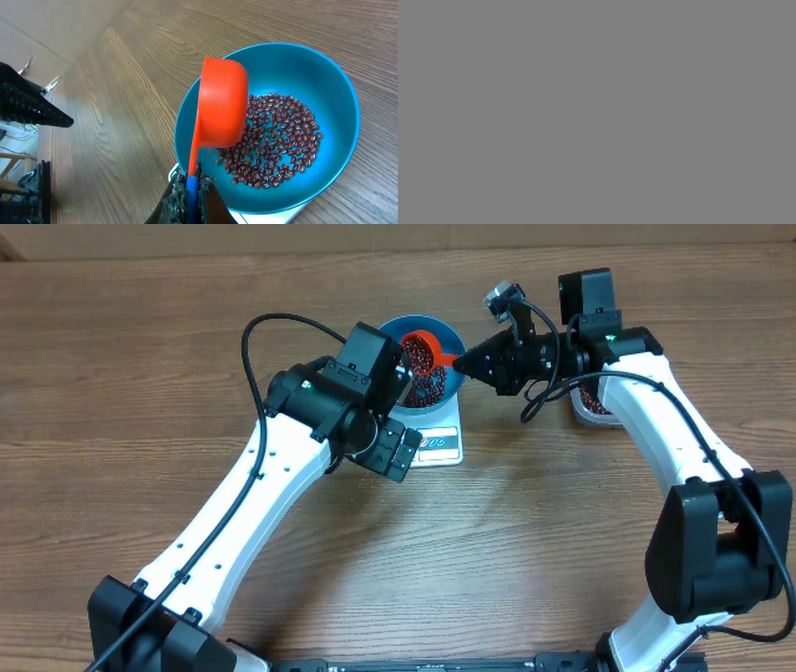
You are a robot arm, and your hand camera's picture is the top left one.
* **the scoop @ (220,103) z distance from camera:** 11.7 cm
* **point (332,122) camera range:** 19.1 cm
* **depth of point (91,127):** 52.9 cm
